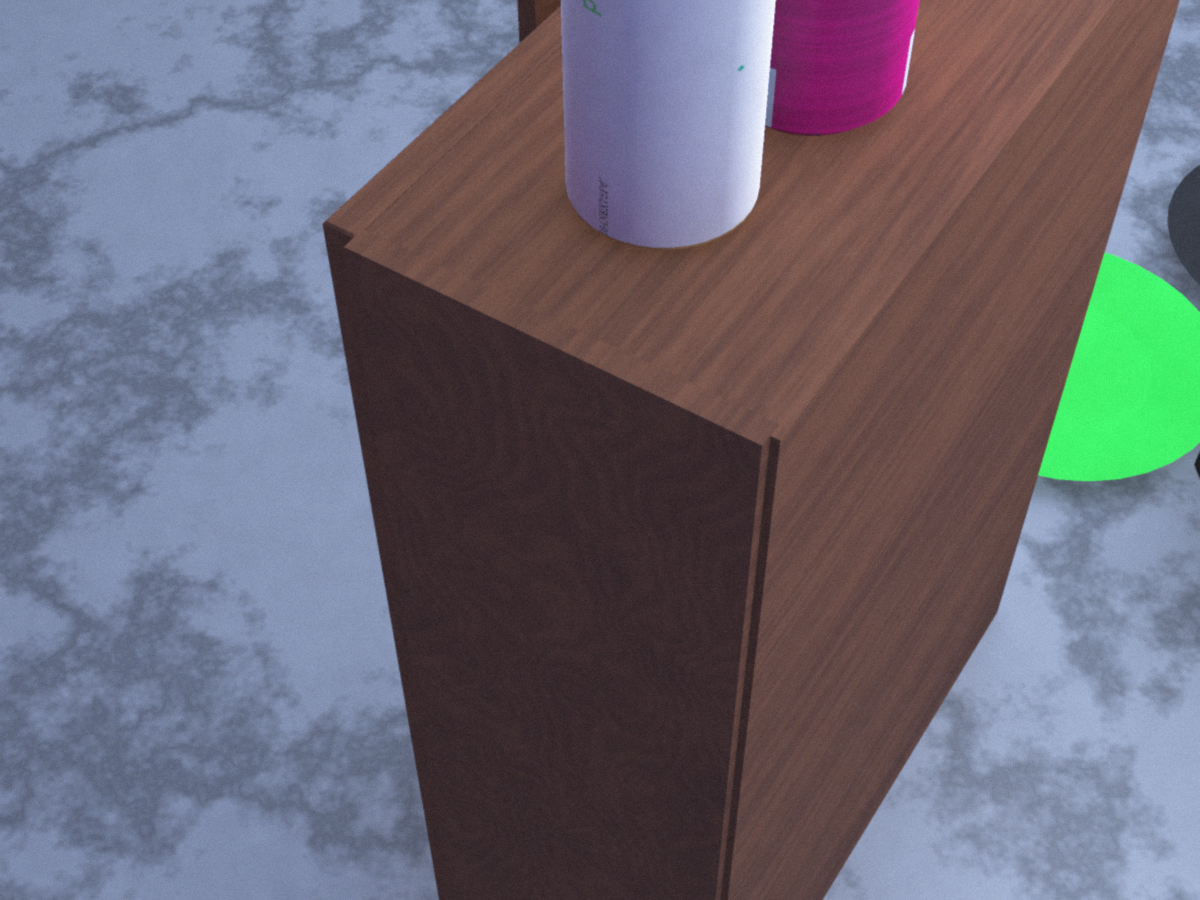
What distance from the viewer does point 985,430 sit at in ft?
2.701

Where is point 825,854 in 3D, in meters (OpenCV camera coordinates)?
(0.124, 0.222, 0.957)

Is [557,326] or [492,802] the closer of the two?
[557,326]

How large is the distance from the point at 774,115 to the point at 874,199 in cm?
4.7

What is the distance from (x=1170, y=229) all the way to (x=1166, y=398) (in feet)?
0.575

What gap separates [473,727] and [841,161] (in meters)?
0.320

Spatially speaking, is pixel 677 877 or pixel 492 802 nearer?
pixel 677 877

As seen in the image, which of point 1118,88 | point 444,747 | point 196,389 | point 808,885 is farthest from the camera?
point 196,389

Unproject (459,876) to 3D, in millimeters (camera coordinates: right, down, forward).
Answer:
(-75, 227, 926)

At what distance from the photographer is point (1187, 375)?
4.178 feet

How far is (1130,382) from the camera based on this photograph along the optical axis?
4.195ft

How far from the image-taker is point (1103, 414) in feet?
4.130

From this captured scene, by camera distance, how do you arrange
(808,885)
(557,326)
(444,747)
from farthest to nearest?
1. (808,885)
2. (444,747)
3. (557,326)

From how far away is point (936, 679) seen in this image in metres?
1.040

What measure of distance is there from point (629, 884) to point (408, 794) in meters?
0.295

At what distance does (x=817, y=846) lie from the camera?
3.022 feet

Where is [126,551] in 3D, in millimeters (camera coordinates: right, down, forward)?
(-324, 69, 1189)

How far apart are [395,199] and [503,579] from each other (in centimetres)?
16.0

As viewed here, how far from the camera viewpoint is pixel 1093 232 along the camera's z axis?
0.847 metres

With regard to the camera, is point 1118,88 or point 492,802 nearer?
point 1118,88

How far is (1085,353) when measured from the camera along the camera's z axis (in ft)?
4.256

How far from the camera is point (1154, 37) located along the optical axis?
768mm

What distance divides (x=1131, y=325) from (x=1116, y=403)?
8.1 cm
